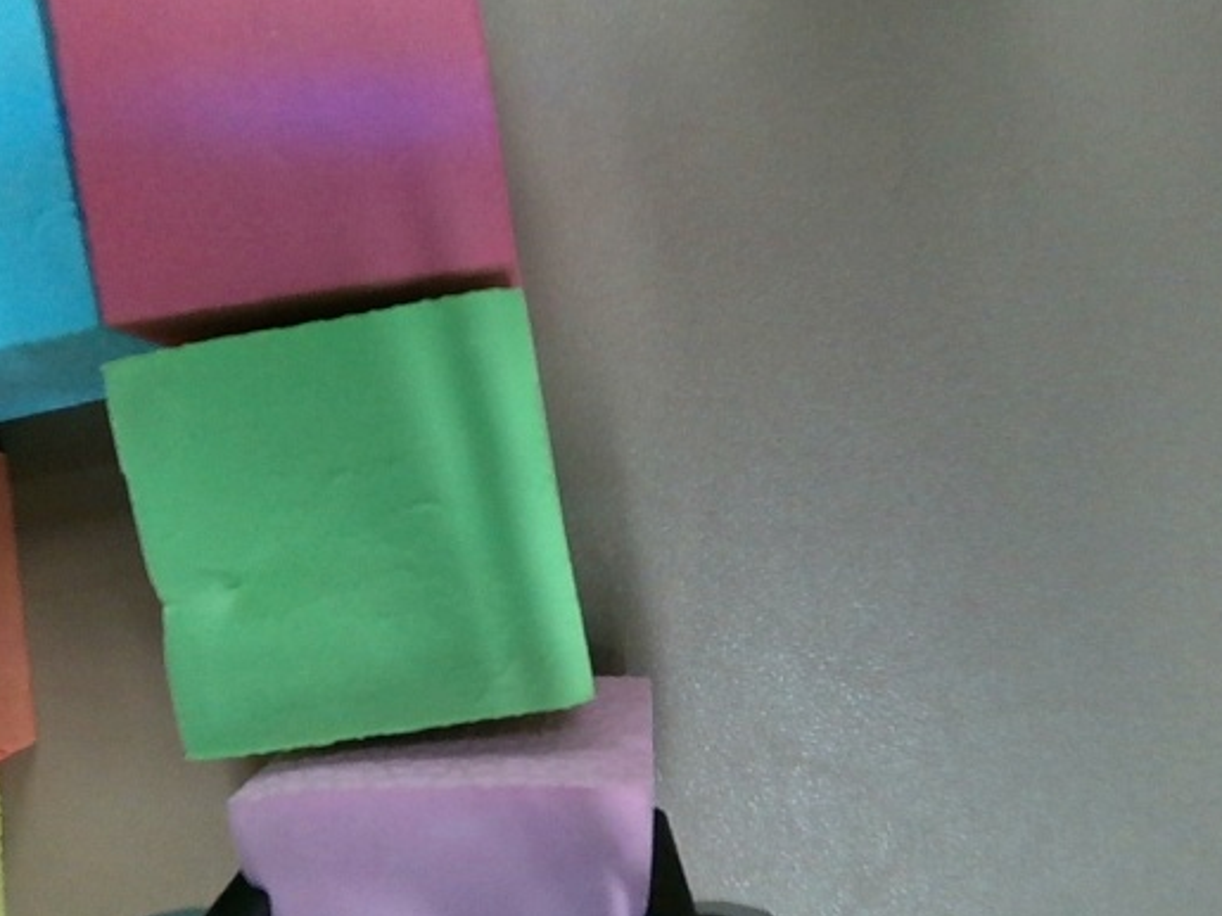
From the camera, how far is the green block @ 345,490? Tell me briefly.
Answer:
Estimated at 12.9cm.
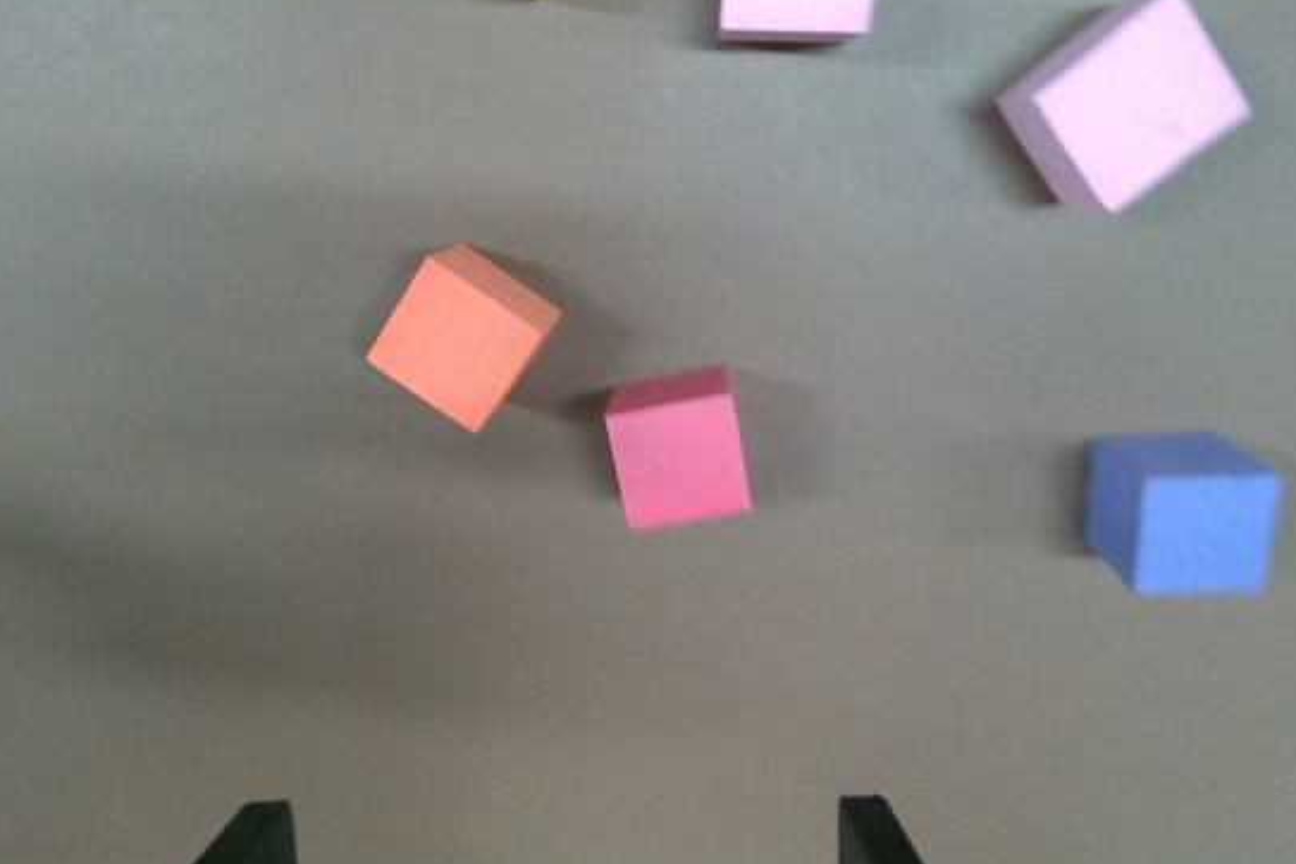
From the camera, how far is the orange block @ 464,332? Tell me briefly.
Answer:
Estimated at 42.2cm.
